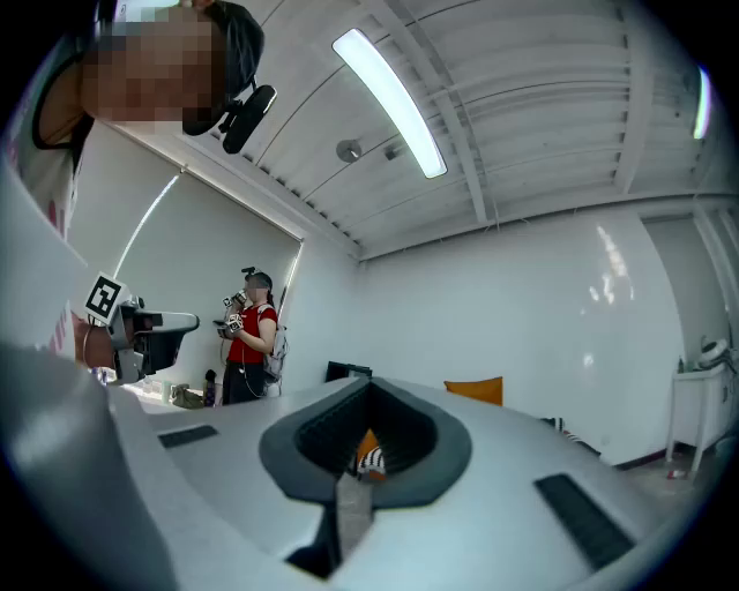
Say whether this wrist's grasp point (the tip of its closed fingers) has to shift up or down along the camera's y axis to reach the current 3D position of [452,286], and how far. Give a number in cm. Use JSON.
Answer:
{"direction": "up", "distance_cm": 14.9}

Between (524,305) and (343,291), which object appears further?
(343,291)

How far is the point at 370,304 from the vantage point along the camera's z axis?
2.51 meters

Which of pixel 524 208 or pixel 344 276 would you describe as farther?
pixel 344 276

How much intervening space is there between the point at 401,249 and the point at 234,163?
232.5 centimetres

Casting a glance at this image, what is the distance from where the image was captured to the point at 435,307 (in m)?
1.90

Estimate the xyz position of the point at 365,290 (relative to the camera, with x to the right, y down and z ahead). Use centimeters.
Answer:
(-9.0, -7.8, 264.7)

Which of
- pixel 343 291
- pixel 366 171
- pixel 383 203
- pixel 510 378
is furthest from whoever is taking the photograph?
pixel 343 291

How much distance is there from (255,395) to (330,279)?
166.0cm

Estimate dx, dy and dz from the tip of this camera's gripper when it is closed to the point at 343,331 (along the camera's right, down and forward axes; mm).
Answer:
(-379, 453, 2267)

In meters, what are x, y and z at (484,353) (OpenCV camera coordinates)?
(1.057, 0.547, 1.427)

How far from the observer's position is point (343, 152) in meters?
1.06

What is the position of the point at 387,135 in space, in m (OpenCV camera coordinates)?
(0.134, -1.339, 1.158)

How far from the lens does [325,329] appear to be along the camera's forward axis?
215.2 cm

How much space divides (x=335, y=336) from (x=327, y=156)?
2070 millimetres

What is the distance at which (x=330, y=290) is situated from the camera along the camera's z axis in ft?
7.62

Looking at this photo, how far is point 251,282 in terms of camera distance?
1148 millimetres

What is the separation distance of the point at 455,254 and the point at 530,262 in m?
0.83

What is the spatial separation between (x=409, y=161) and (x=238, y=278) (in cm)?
206.3

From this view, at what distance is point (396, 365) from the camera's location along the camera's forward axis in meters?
1.95

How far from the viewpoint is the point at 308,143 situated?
1260 mm

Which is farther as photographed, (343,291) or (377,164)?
(343,291)

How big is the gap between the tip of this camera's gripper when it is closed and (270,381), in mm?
1345

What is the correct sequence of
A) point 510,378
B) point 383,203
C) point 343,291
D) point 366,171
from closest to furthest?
point 510,378 → point 366,171 → point 383,203 → point 343,291

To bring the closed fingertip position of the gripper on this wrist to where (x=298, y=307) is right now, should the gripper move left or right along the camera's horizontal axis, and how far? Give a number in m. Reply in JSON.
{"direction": "left", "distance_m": 0.836}

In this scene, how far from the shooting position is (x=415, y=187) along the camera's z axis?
162.2 centimetres

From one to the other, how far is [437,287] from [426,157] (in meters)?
1.35
